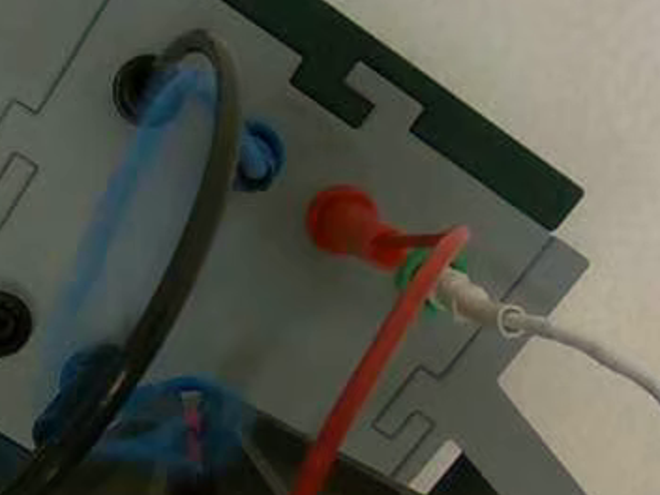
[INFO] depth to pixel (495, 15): 25.1 centimetres.
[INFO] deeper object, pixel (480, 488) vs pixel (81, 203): Pixel (480, 488).
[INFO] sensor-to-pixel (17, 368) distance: 15.6 centimetres.
